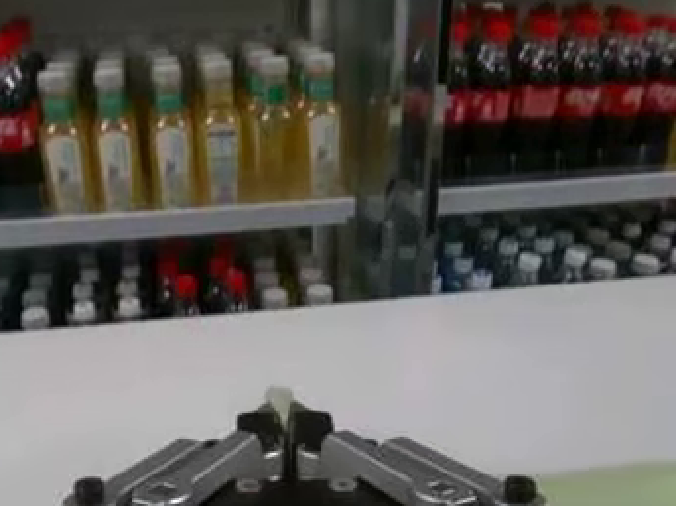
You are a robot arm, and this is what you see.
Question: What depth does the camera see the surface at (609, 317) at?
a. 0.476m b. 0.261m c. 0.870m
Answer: a

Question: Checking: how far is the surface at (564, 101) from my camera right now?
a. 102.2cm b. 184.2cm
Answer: a

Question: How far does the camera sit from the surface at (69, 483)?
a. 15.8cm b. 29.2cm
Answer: b

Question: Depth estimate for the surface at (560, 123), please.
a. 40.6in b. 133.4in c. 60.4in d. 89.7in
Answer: a

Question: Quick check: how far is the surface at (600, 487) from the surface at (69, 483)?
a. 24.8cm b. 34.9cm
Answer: a

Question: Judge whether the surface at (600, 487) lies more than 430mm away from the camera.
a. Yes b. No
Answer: b

